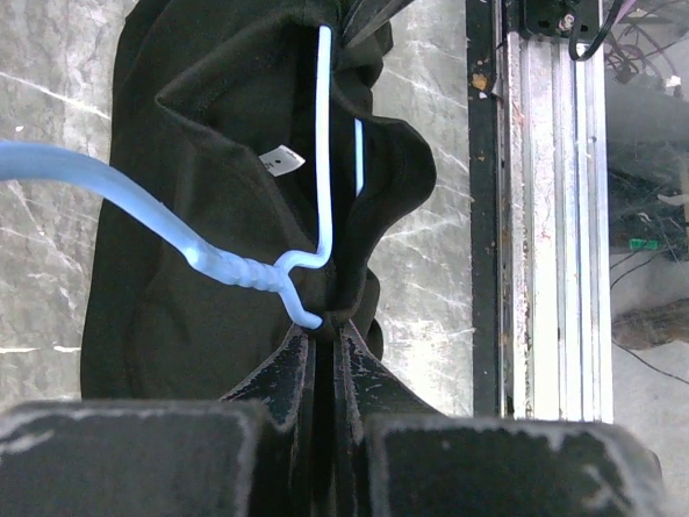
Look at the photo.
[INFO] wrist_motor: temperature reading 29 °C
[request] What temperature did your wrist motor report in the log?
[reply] 29 °C
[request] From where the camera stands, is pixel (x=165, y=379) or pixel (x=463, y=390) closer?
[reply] Pixel (x=165, y=379)
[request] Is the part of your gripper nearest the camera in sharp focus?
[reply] No, the nearest part of my gripper looks blurry.
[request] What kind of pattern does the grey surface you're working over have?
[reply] It has a marble-like pattern with pale veins.
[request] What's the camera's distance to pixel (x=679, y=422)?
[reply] Roughly 1000mm
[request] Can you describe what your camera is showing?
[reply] My gripper is at a black garment with a light-blue hanger in it, lying on a grey marbled surface beside a metal rail.
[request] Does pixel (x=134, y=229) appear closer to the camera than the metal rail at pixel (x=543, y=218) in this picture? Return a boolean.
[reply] True
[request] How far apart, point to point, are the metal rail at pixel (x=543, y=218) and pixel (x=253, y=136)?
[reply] Roughly 278mm
